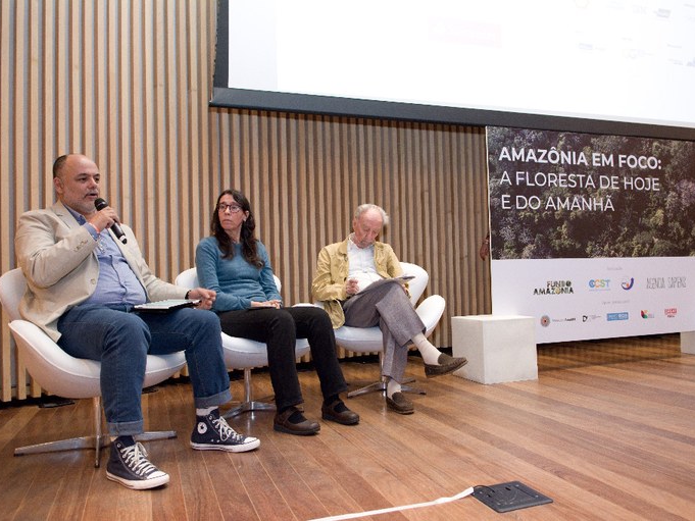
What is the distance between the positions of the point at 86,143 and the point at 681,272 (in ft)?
15.3

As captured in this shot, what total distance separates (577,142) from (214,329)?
328 centimetres

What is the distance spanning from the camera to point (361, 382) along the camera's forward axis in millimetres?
3964

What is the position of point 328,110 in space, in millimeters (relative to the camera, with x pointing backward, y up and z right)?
(-3953, 1038, -133)

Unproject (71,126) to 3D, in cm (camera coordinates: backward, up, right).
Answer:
(-387, 89, -184)

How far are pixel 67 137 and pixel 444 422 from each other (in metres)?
3.05

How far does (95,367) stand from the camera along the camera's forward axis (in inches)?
90.3

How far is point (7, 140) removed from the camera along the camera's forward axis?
3657mm

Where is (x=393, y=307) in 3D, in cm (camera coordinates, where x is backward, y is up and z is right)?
(-323, -27, 26)

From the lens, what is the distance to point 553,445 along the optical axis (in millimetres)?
2389

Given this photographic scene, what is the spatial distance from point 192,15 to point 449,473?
371 centimetres

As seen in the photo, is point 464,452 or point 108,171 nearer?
point 464,452

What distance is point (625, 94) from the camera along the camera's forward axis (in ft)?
15.0

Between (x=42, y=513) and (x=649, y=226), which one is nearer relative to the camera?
(x=42, y=513)

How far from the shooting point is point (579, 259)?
4.32 metres

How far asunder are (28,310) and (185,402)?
142 centimetres

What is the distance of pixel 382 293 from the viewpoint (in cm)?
327

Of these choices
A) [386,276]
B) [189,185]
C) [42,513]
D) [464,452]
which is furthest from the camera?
[189,185]

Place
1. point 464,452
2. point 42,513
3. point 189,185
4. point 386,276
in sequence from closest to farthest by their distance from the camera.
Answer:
point 42,513
point 464,452
point 386,276
point 189,185

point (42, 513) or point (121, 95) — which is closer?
point (42, 513)

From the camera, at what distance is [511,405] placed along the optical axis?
316 cm

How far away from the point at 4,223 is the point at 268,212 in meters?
1.76

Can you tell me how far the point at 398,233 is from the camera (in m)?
4.90
